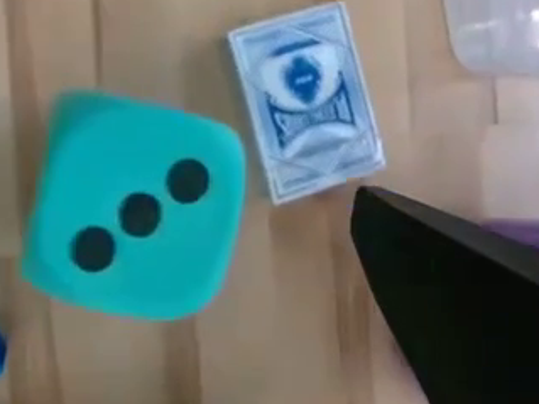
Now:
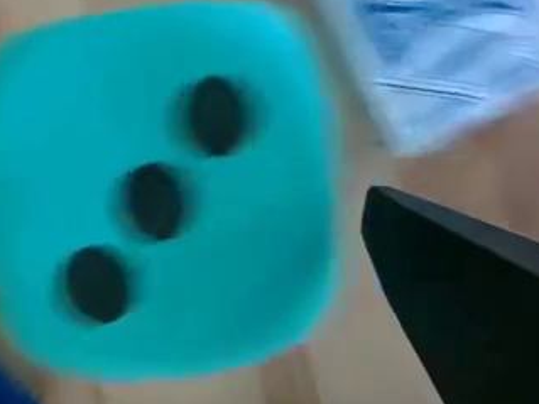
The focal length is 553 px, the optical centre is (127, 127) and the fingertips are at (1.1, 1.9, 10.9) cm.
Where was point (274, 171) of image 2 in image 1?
[212, 208]
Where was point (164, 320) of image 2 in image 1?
[125, 279]
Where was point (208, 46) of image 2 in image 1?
[194, 142]
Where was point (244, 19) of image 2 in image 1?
[217, 131]
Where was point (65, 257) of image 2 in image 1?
[82, 228]
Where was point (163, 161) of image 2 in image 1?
[151, 194]
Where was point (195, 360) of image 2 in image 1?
[139, 304]
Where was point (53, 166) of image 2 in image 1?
[89, 182]
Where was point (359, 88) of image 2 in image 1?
[260, 158]
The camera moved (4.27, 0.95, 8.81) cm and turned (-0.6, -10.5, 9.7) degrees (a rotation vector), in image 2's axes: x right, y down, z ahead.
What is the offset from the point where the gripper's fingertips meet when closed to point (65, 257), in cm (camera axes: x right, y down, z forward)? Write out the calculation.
Same point in image 1: (82, 228)
Lens distortion: small
With the camera's turn undone = (82, 228) rotated by (0.6, 10.5, -9.7) degrees = (200, 220)
Parallax in x = 200 − 65 = 135 px
Pixels from centre = 200 − 127 = 73 px
Depth = (focal length × move right − pixels from centre × move ahead) / parallax = (553 × 4.27 − 73 × 8.81) / 135 = (2361.31 − 643.13) / 135 = 1718.18 / 135 = 12.7 cm
Right of the camera = (x − centre x) × depth / focal length = (65 − 127) × 12.7 / 553 = -1.4 cm
Down from the camera = (y − centre y) × depth / focal length = (257 − 127) × 12.7 / 553 = 3.0 cm
Offset = (right, down, depth) − fingertips = (-1.4, 3.0, 12.7) − (1.1, 1.9, 10.9) = (-2.5, 1.1, 1.8) cm
Between the fingers? maybe
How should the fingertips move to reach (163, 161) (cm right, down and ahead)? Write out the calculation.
Same point in image 1: (151, 194)
Lens distortion: small
With the camera's turn undone = (151, 194) rotated by (0.6, 10.5, -9.7) degrees = (265, 176)
Parallax in x = 265 − 163 = 102 px
Pixels from centre = 265 − 127 = 138 px
Depth = (focal length × move right − pixels from centre × move ahead) / parallax = (553 × 4.27 − 138 × 8.81) / 102 = (2361.31 − 1215.78) / 102 = 1145.53 / 102 = 11.2 cm
Right of the camera = (x − centre x) × depth / focal length = (163 − 127) × 11.2 / 553 = 0.7 cm
Down from the camera = (y − centre y) × depth / focal length = (161 − 127) × 11.2 / 553 = 0.7 cm
Offset = (right, down, depth) − fingertips = (0.7, 0.7, 11.2) − (1.1, 1.9, 10.9) = (-0.4, -1.2, 0.3) cm
Between the fingers? maybe
